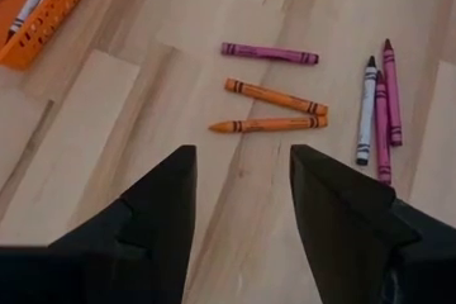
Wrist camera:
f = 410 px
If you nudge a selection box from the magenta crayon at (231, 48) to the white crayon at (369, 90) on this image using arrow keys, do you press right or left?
Right
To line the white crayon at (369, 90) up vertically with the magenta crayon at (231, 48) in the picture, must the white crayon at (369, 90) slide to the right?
No
